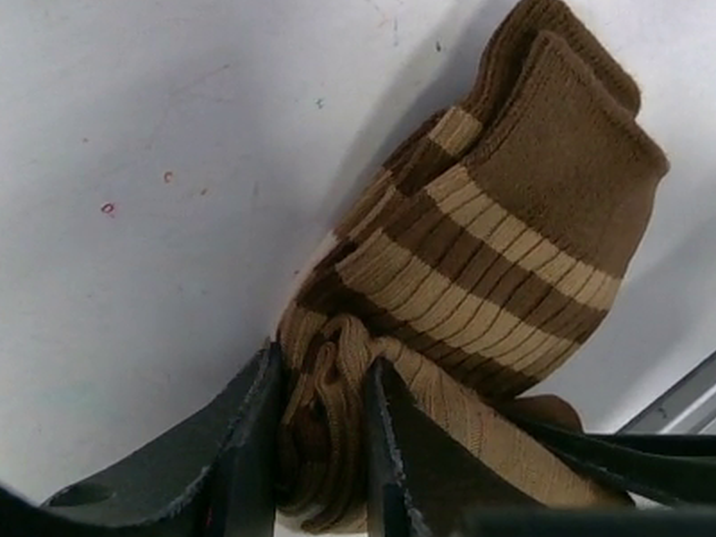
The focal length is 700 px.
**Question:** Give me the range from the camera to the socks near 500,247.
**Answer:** Maybe 152 millimeters.

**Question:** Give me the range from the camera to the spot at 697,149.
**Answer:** Maybe 207 millimeters.

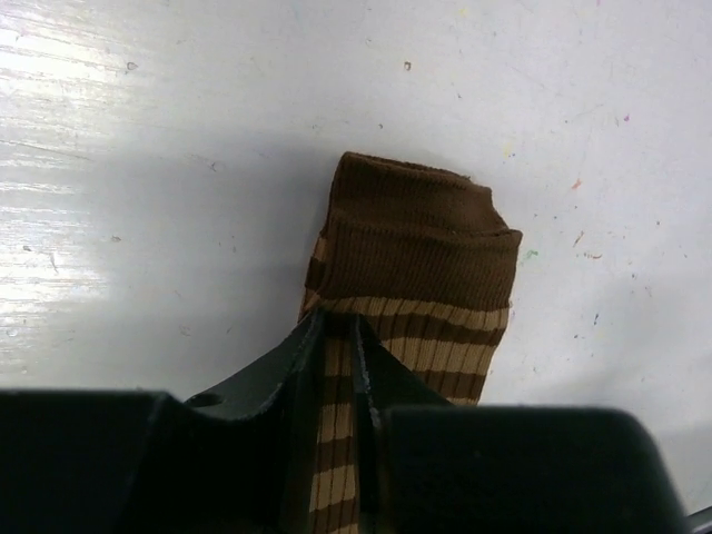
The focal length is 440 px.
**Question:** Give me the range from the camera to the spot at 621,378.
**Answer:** Maybe 261 millimeters.

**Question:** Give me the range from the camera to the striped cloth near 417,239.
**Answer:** Maybe 139 millimeters.

